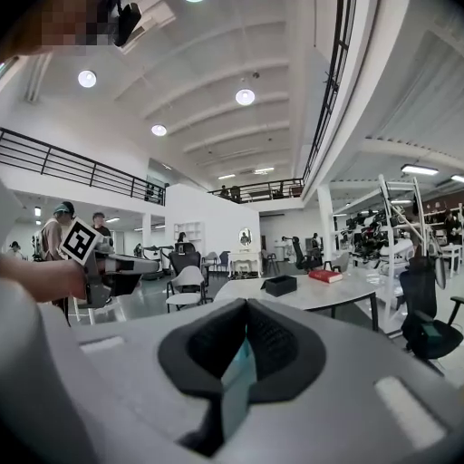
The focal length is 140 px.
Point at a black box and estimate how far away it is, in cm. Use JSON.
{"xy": [280, 285], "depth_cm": 87.7}
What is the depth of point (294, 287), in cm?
93.9
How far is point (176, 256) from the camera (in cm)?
197.3
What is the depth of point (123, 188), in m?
3.842
